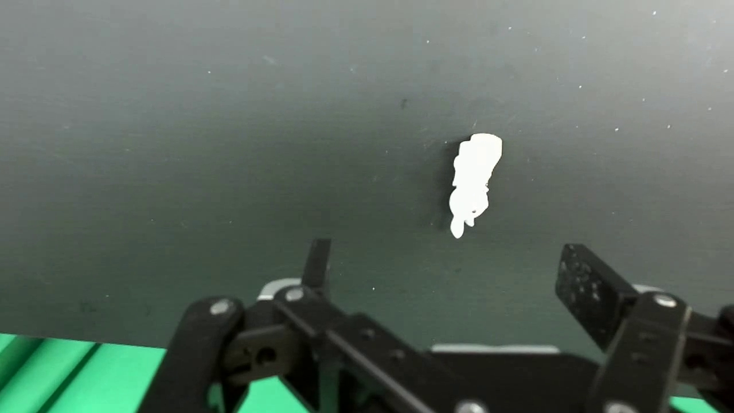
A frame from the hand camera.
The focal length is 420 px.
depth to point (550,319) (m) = 0.49
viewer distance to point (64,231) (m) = 0.43
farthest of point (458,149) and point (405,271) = point (405,271)
